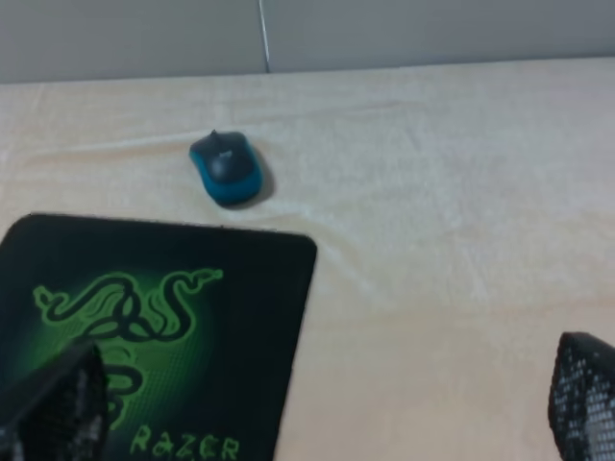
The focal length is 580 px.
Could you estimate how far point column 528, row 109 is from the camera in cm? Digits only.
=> 60
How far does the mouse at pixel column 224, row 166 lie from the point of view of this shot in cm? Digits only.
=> 51
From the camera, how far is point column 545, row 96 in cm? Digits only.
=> 61
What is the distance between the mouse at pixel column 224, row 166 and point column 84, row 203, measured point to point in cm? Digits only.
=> 14
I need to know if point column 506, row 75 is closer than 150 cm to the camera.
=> yes
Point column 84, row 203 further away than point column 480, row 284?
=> yes
